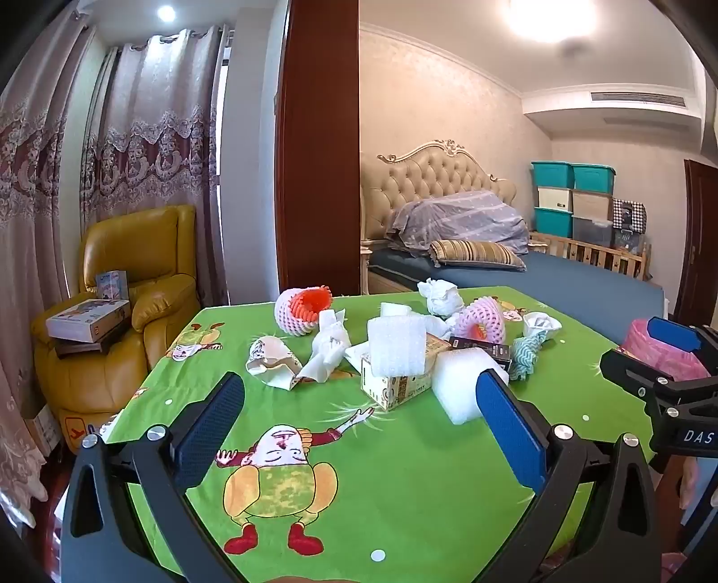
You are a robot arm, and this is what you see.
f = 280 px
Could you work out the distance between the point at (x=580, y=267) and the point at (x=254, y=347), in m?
2.295m
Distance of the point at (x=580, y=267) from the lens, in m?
1.654m
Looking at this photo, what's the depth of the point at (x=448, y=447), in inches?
9.0in
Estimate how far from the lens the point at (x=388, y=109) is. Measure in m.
2.052m
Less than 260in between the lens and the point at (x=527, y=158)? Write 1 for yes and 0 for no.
1
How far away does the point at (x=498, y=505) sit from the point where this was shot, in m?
0.157m
